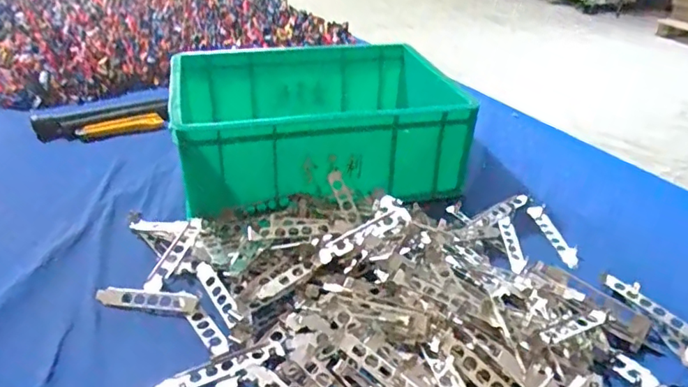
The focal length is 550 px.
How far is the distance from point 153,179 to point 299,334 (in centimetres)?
42.5

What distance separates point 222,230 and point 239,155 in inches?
3.77

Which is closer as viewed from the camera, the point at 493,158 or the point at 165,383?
the point at 165,383

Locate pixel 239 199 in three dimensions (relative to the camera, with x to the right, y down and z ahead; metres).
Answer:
(-0.138, 0.008, 0.721)

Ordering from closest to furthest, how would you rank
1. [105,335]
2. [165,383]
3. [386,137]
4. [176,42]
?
[165,383] → [105,335] → [386,137] → [176,42]

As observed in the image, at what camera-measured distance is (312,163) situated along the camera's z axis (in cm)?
72.4

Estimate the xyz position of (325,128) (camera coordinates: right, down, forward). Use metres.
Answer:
(-0.024, -0.083, 0.703)

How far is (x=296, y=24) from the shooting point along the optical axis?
1.534m

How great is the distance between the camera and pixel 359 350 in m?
0.492

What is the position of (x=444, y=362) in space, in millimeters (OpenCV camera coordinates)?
(92, 155, 500)

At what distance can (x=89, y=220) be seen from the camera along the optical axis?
0.734 m

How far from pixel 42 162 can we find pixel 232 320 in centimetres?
52.9

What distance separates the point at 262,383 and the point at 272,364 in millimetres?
27

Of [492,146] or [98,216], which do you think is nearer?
[98,216]

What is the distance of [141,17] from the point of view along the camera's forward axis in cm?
149.5

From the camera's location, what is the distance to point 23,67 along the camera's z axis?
3.737ft

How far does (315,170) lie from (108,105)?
1.840 ft

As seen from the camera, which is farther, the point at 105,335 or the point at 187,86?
the point at 187,86

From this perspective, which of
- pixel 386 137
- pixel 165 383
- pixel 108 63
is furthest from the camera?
pixel 108 63

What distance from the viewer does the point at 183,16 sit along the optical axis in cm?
154.9

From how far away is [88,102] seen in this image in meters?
1.101

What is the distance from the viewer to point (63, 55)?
118.4cm

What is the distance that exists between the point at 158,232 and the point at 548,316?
47.9cm
